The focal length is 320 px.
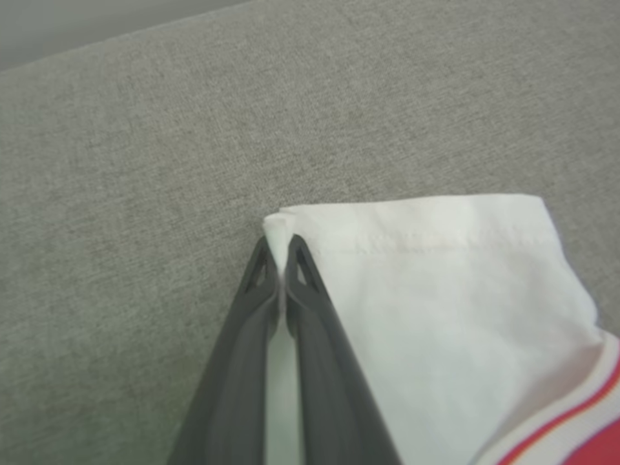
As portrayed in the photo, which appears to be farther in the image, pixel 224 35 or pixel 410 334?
pixel 224 35

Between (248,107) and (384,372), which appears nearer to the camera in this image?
(384,372)

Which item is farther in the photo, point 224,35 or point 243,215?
point 224,35

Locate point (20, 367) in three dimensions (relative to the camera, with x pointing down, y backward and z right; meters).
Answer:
(0.042, -0.090, -0.089)

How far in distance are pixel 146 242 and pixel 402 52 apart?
0.419 ft

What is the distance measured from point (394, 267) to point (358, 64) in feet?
0.277

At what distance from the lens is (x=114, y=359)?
0.307 feet

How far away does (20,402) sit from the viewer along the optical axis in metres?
0.088

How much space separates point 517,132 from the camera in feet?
0.419

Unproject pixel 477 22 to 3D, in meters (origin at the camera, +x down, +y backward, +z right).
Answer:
(-0.097, -0.143, 0.077)

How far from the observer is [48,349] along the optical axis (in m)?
0.092

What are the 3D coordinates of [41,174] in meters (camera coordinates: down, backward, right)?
(-0.021, -0.106, -0.097)

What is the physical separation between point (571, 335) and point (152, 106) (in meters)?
0.171

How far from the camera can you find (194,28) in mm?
131

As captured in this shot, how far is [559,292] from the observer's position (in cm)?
11.1

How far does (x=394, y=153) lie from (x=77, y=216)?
116 mm

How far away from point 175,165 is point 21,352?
3.03 inches

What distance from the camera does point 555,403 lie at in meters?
0.101

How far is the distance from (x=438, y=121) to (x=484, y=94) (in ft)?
0.084

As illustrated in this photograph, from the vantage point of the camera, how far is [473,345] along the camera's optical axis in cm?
10.5

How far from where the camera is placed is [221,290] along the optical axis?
10.1 centimetres
